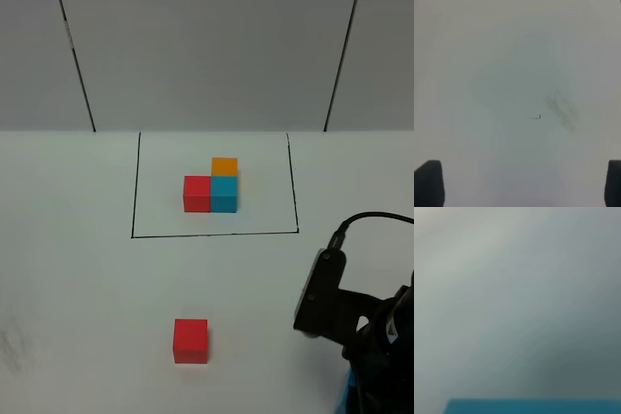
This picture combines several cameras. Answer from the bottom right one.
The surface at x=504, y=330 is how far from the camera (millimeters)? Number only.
207

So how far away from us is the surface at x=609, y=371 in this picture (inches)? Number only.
8.3

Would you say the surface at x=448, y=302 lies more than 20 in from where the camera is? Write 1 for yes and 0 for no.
0

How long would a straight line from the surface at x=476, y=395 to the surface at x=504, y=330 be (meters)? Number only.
0.028

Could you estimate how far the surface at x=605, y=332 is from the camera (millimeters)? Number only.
209

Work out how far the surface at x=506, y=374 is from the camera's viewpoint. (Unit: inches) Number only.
8.3

